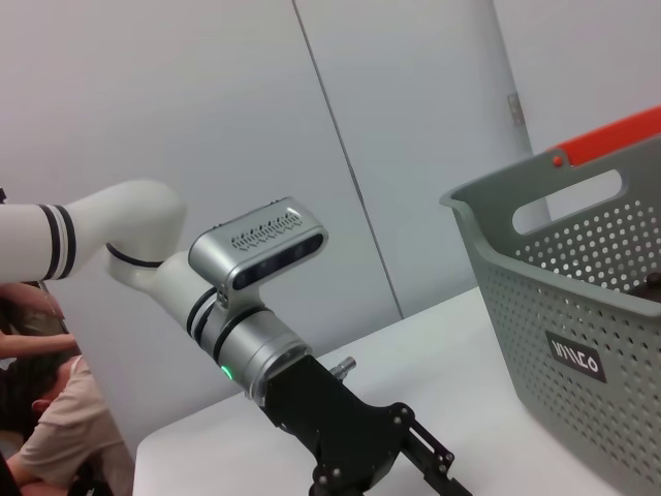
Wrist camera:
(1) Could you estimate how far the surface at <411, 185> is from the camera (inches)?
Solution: 33.9
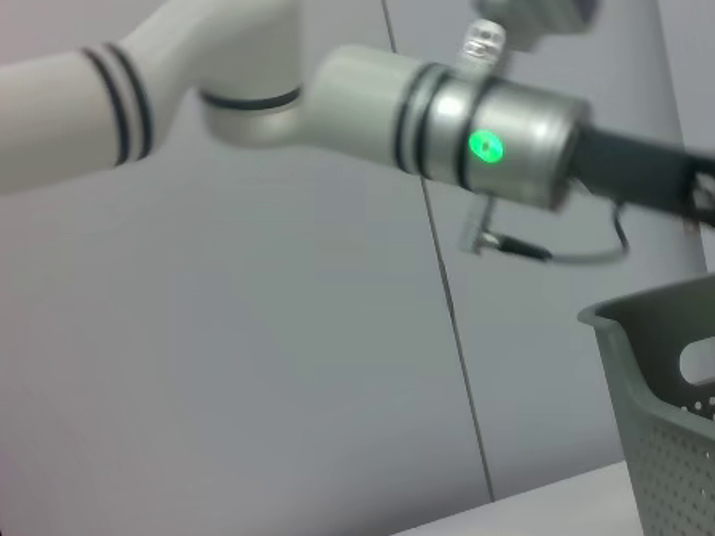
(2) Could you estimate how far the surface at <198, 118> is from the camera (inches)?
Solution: 32.1
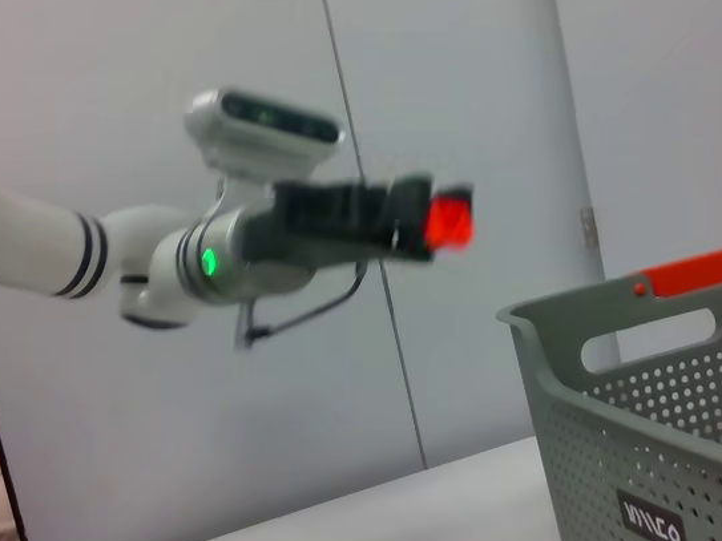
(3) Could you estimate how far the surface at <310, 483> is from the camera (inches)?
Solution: 33.7
